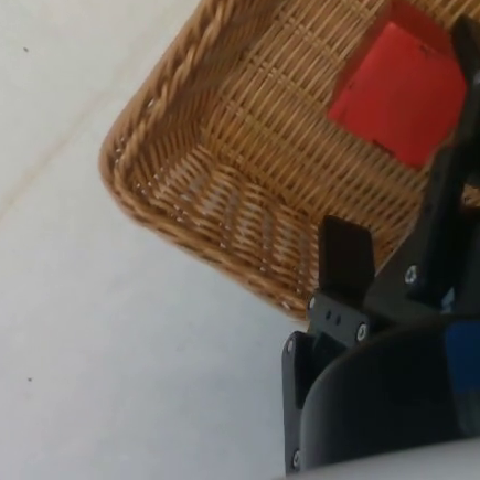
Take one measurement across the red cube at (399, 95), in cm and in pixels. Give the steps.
True span ~ 6.1 cm
Endpoints: (370, 141), (443, 28)
Span in pixels = sqrt((443 - 370)**2 + (141 - 28)**2) = 135 px
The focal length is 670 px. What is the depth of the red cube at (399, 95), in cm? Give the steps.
Depth = focal length * true span / span in pixels = 670 * 6.1 / 135 = 30.3 cm
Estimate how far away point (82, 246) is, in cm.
44.0
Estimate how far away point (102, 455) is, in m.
0.561
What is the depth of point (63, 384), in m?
0.518
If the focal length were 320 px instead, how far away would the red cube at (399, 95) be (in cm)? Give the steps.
Depth = focal length * true span / span in pixels = 320 * 6.1 / 135 = 14.5 cm
